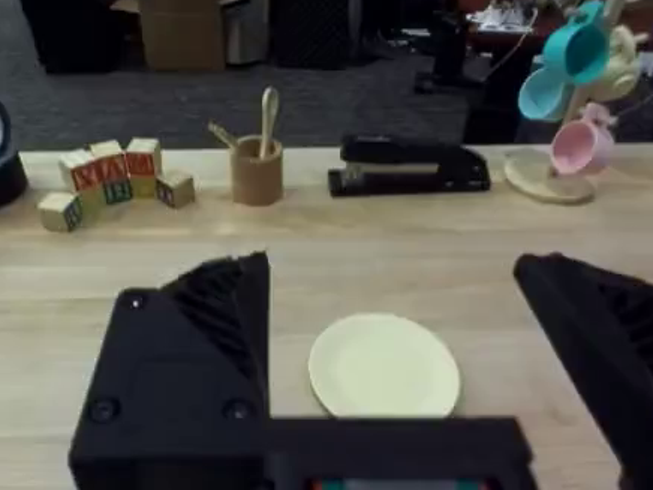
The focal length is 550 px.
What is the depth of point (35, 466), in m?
0.373
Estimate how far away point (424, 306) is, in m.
0.488
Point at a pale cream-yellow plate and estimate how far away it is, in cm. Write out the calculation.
Position in the image: (382, 367)
Edges: (309, 364), (456, 364)
Span in the image = 456 - 309 = 147 px
True span ≈ 11.5 cm
Depth = focal length × true span / span in the image = 550 × 11.5 / 147 = 43.0 cm
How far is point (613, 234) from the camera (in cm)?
56.5
